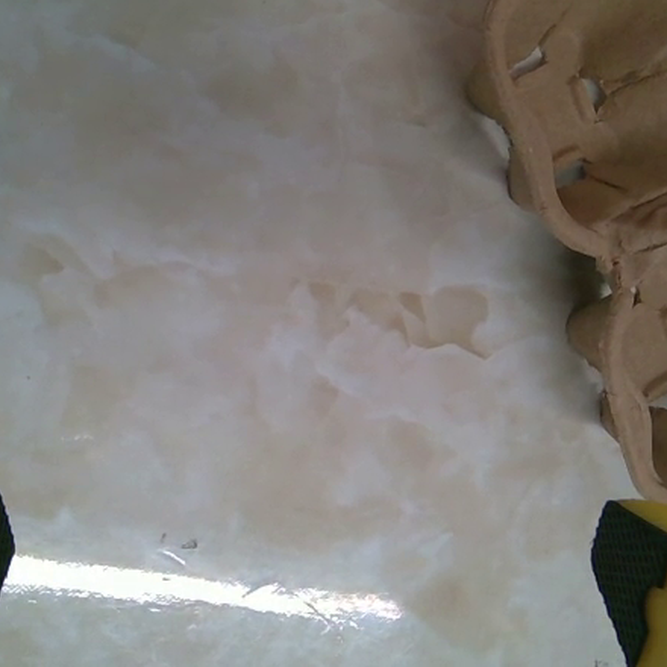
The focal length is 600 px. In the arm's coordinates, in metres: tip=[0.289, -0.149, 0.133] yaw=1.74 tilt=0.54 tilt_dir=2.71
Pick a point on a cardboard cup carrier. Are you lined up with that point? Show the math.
Cardboard cup carrier: at (641, 243)
Where the gripper would land: (190, 398)
Error right in the picture ≈ 0.150 m
Error up in the picture ≈ 0.056 m
Picture right, in the arm's axes = (cos(yaw), sin(yaw)) = (cos(1.74), sin(1.74)) = (-0.168, 0.986)
Picture up, in the arm's axes = (-sin(yaw), cos(yaw)) = (-0.986, -0.168)
Move = error right × picture right + error up × picture up = 0.150 × (-0.168, 0.986) + 0.056 × (-0.986, -0.168) = (-0.080, 0.138) m
Target = tip + move = (0.289, -0.149) + (-0.080, 0.138) = (0.209, -0.011) m
Distance to move = √((-0.080)² + 0.138²) = 0.160 m
Lined up (within 0.02 m)? 0.160 ≥ 0.02, so no
